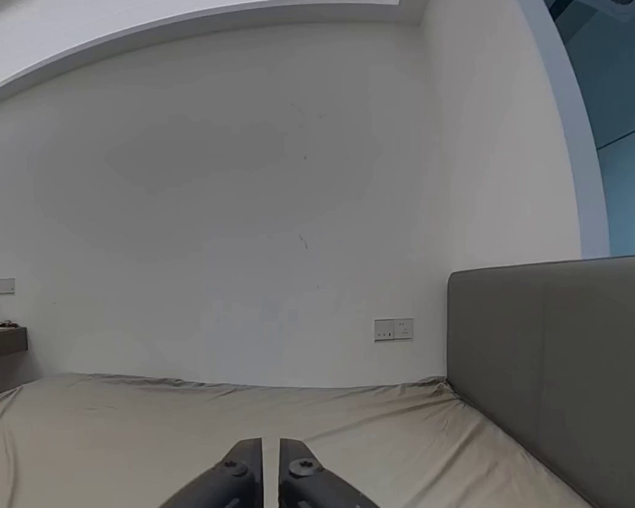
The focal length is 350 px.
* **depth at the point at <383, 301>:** 1.50 m
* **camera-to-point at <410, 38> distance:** 1.62 m
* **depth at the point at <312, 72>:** 1.60 m
